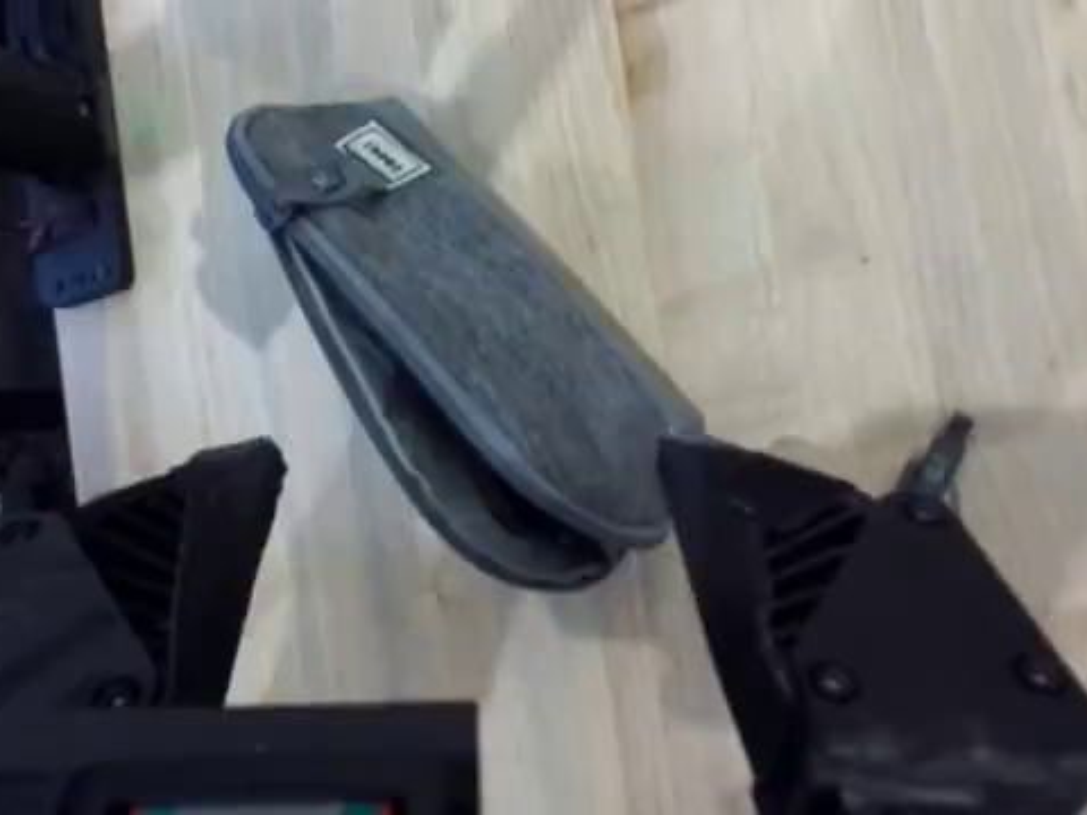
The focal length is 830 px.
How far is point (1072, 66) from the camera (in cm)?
26.6
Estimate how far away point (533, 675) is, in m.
0.358
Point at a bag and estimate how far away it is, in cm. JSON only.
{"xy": [478, 318], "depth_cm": 28.0}
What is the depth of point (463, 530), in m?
0.277
